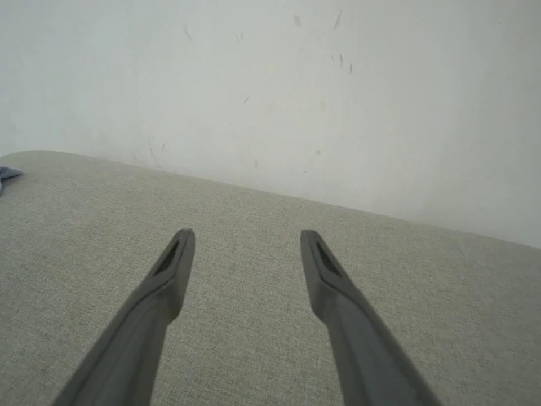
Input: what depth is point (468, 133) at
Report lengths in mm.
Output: around 471 mm
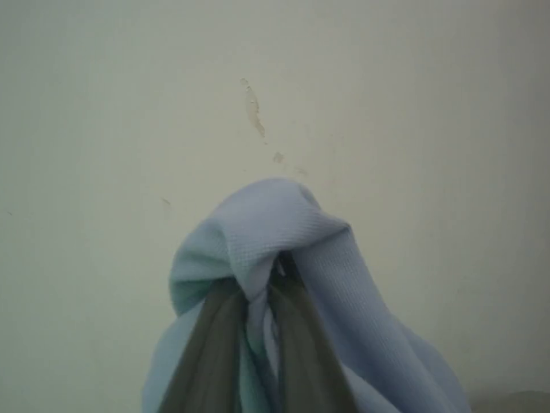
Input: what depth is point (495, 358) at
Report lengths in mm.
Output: around 591 mm
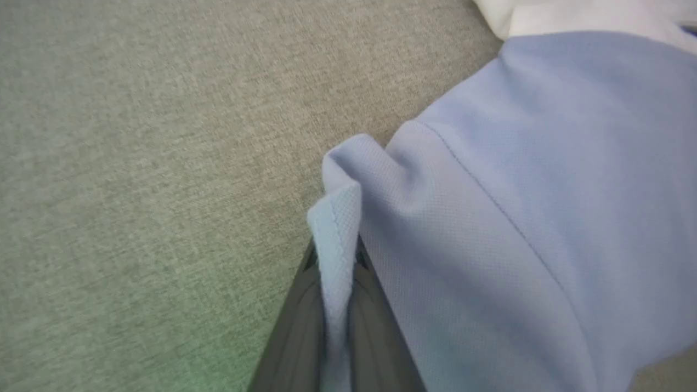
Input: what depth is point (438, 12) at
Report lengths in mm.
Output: around 153 mm
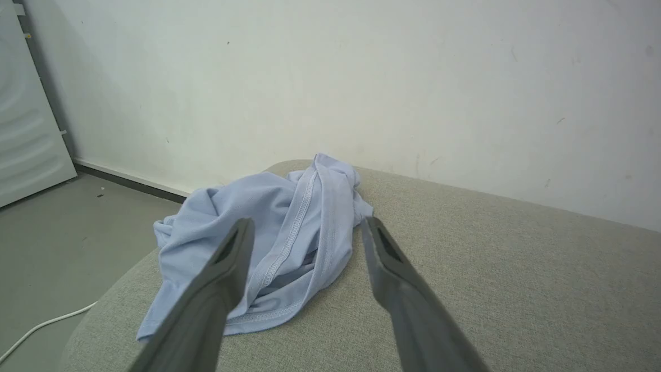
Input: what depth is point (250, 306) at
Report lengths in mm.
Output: around 254 mm
